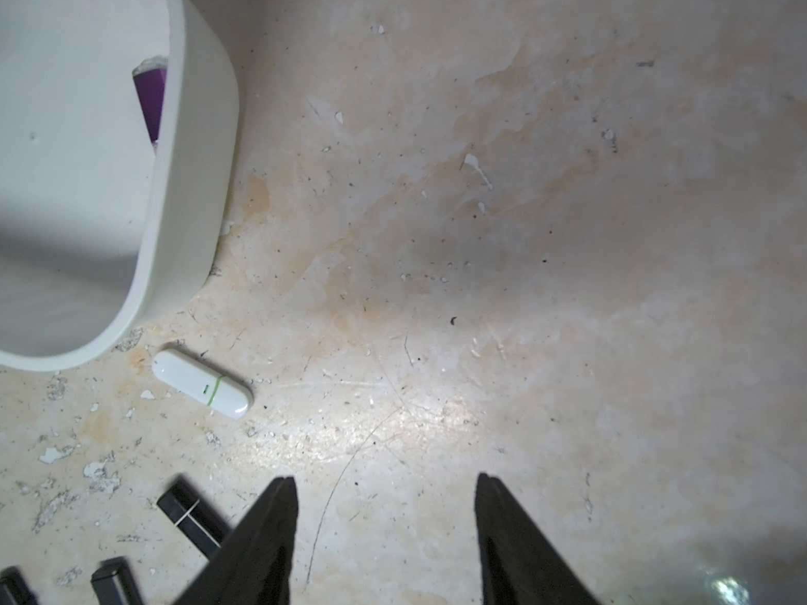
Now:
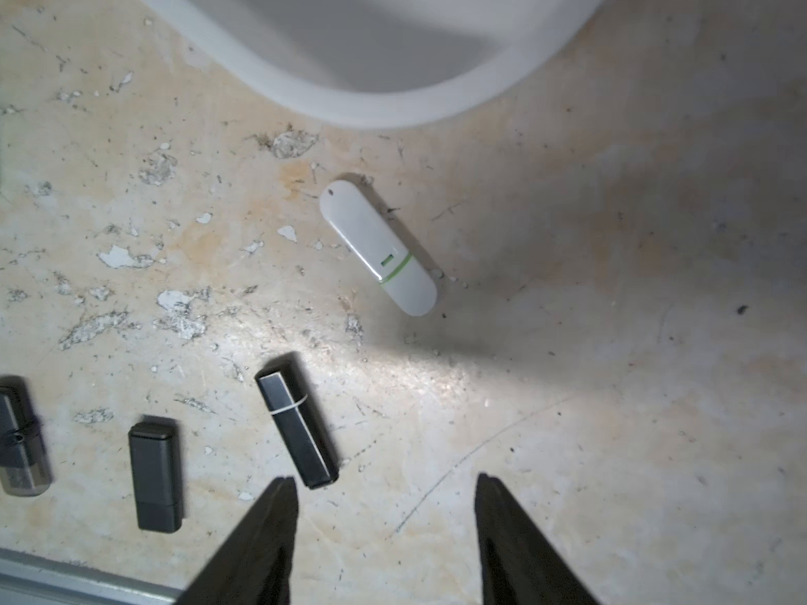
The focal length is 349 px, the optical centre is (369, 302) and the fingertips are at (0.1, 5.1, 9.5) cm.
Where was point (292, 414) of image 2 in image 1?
[188, 520]
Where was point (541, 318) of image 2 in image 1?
[328, 382]
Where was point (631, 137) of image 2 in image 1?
[324, 249]
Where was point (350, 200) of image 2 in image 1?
[169, 361]
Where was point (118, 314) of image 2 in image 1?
[62, 493]
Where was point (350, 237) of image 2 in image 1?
[178, 384]
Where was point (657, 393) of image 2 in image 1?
[432, 400]
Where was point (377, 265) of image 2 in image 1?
[201, 395]
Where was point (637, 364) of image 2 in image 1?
[407, 386]
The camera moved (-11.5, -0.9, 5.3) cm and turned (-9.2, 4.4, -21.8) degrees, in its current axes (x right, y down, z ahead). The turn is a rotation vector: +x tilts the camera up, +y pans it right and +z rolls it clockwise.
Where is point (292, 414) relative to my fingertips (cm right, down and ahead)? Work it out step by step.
Same point in image 1: (188, 520)
Lens distortion: small
With the camera's turn undone = (188, 520) rotated by (9.2, -4.4, 21.8) degrees = (109, 375)
Parallax in x = 109 - 292 = -183 px
Pixels from centre = 109 - 369 = -260 px
Depth = (focal length * move right - pixels from centre * move ahead) / parallax = (349 * (-11.5) - (-260) * 5.3) / (-183) = (-4013.5 - (-1378)) / (-183) = -2635.5 / (-183) = 14.4 cm
Right of the camera: about -3.2 cm
Down from the camera: about 4.3 cm
Offset = (right, down, depth) - fingertips = (-3.2, 4.3, 14.4) - (0.1, 5.1, 9.5) = (-3.3, -0.8, 4.9) cm
Is that point where the fingertips would close? no
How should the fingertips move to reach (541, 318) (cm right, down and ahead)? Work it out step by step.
Same point in image 1: (328, 382)
Lens distortion: small
With the camera's turn undone = (328, 382) rotated by (9.2, -4.4, 21.8) degrees = (286, 301)
Parallax in x = 286 - 541 = -255 px
Pixels from centre = 286 - 369 = -83 px
Depth = (focal length * move right - pixels from centre * move ahead) / parallax = (349 * (-11.5) - (-83) * 5.3) / (-255) = (-4013.5 - (-439.9)) / (-255) = -3573.6 / (-255) = 14.0 cm
Right of the camera = (x - centre x) * depth / focal length = (541 - 369) * 14.0 / 349 = 6.9 cm
Down from the camera = (y - centre y) * depth / focal length = (318 - 302) * 14.0 / 349 = 0.6 cm
Offset = (right, down, depth) - fingertips = (6.9, 0.6, 14.0) - (0.1, 5.1, 9.5) = (6.8, -4.5, 4.5) cm
Is that point where the fingertips would close? no
